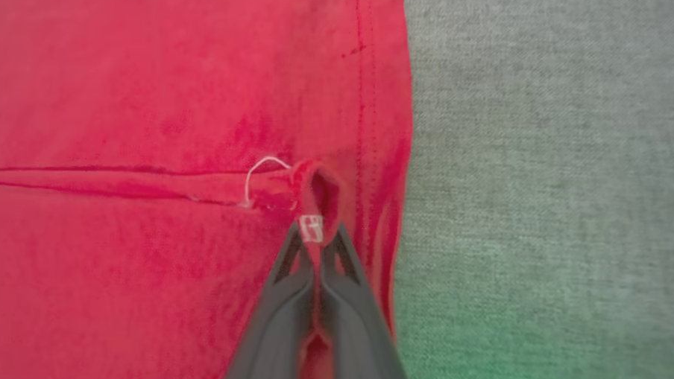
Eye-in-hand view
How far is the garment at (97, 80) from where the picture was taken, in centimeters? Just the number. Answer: 14.2
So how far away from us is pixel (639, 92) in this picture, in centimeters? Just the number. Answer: 11.8
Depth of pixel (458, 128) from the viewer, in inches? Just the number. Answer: 4.7
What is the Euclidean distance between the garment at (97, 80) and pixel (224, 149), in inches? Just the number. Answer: 2.8
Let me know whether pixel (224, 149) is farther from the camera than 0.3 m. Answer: Nope.
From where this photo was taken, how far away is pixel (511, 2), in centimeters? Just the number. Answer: 13.3
